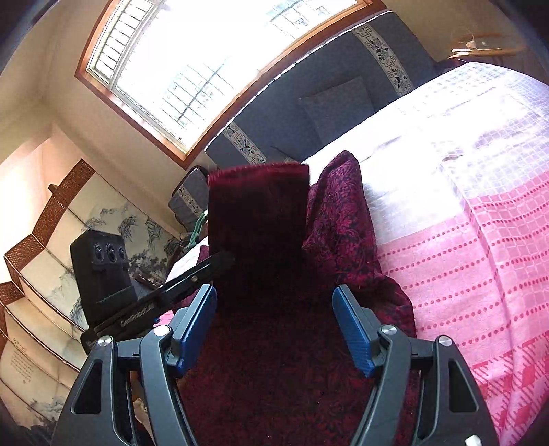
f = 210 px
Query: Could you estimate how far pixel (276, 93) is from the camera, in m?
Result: 1.022 meters
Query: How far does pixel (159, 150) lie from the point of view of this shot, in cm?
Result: 159.0 centimeters
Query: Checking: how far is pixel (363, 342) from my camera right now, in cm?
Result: 6.9 centimeters
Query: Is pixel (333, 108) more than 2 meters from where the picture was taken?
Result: no
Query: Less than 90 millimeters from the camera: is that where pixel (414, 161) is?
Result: no
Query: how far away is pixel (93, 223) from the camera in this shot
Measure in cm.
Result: 152.5 centimeters
